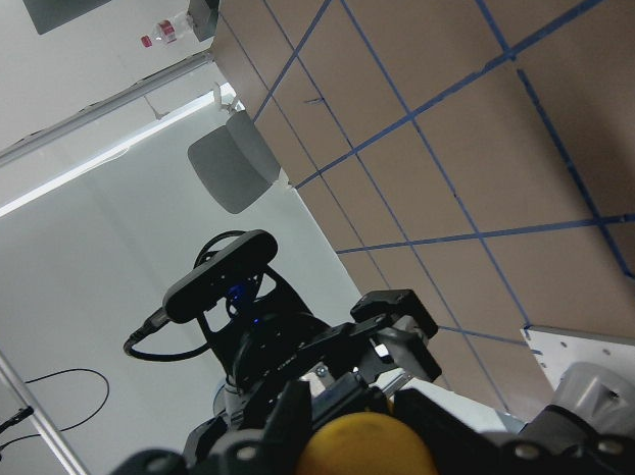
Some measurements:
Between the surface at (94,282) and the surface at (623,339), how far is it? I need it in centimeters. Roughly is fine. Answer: 219 cm.
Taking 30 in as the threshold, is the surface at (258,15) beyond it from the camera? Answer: Yes.
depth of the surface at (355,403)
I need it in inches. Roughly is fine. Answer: 8 in.
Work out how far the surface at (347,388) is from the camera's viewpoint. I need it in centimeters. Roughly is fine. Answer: 21 cm.
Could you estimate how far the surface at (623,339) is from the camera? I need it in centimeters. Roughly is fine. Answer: 68 cm.
